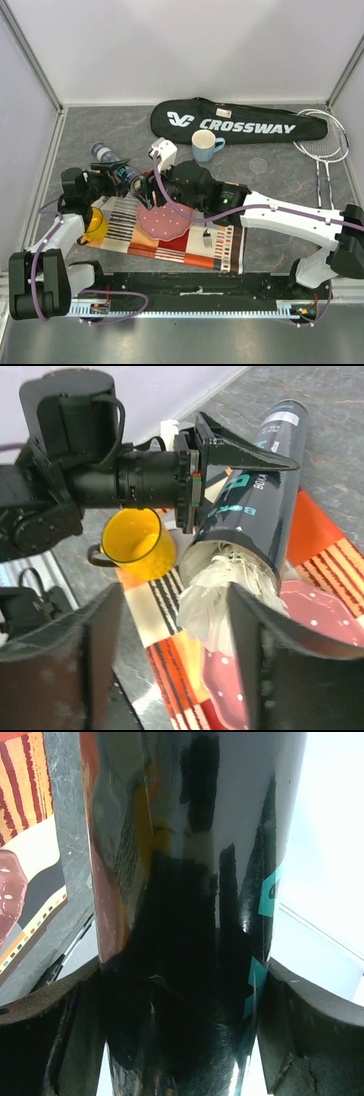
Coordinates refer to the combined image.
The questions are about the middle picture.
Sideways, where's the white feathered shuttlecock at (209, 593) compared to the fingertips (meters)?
0.023 right
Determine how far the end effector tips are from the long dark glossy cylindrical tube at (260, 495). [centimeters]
11.7
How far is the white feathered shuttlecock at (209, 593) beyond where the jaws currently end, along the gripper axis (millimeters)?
27
